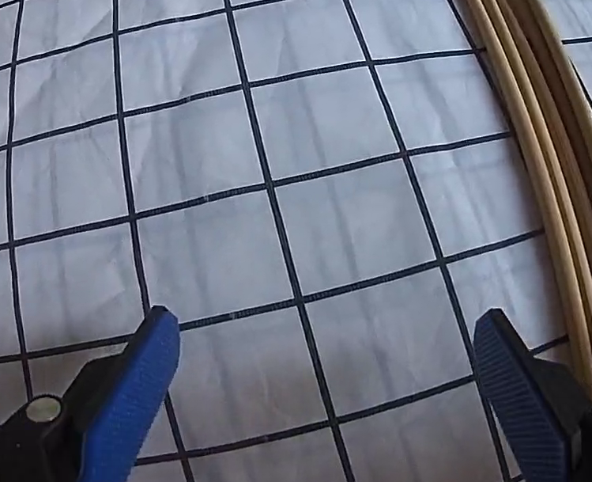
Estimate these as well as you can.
pixel (378, 398)/pixel (184, 80) closer to camera = pixel (378, 398)
spatial distance pixel (378, 398) to pixel (184, 80) = 0.127 m
pixel (290, 237) depth value = 0.153 m
pixel (229, 328) → pixel (16, 415) length = 0.077 m
relative depth pixel (456, 385) wrt pixel (16, 415) = 0.067 m
